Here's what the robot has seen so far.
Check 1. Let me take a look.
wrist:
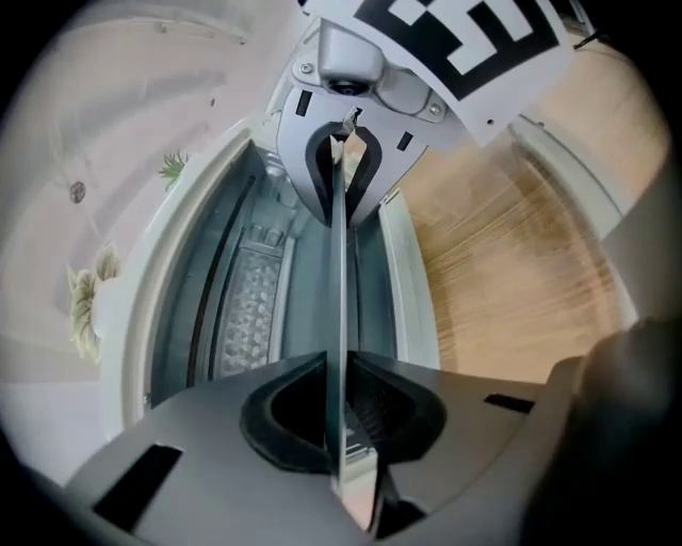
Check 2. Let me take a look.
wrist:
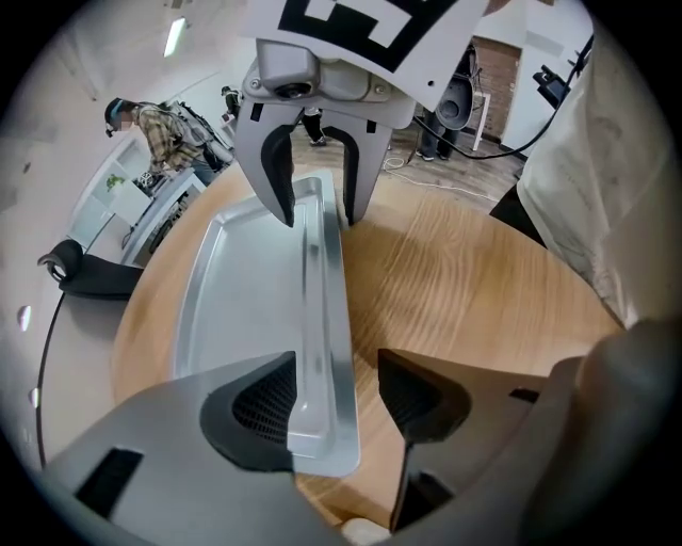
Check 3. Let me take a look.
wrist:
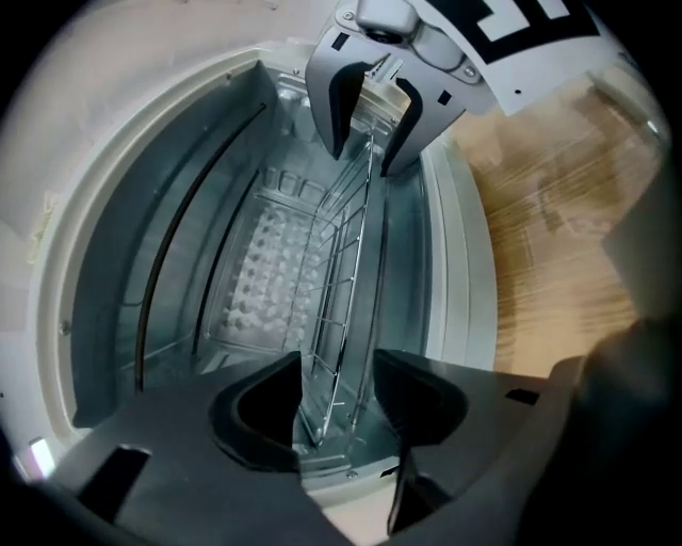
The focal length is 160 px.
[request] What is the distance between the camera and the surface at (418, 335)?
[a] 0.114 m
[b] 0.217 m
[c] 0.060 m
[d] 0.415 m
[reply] a
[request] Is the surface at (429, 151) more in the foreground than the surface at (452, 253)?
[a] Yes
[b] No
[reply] b
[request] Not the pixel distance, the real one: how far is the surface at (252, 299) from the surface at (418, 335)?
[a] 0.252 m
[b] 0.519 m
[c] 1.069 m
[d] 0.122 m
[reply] a
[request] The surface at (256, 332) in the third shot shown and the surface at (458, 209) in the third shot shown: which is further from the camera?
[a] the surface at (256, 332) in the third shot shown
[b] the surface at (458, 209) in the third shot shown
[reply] a
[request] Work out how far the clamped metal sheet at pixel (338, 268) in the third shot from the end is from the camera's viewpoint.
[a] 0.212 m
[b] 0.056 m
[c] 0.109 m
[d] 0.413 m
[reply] c
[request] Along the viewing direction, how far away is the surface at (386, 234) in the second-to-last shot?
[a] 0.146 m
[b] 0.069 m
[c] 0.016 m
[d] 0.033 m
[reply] a
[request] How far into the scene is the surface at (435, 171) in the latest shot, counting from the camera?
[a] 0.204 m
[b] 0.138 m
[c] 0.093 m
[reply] b
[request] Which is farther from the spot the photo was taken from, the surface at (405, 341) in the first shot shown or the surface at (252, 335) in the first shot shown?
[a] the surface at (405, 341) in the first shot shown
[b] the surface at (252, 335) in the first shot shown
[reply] b
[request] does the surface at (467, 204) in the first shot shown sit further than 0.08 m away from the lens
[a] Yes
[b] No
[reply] a
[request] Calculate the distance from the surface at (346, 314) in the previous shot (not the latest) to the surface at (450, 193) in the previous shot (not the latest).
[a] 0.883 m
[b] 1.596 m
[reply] b
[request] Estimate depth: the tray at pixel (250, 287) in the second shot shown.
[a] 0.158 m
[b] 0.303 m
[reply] a
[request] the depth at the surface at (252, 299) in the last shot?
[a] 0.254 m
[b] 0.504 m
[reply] a
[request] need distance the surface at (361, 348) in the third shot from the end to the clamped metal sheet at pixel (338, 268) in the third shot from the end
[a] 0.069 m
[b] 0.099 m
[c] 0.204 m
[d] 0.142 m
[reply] d
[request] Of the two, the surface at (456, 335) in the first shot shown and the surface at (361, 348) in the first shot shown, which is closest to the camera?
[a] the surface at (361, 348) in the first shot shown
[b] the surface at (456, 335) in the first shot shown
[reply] b
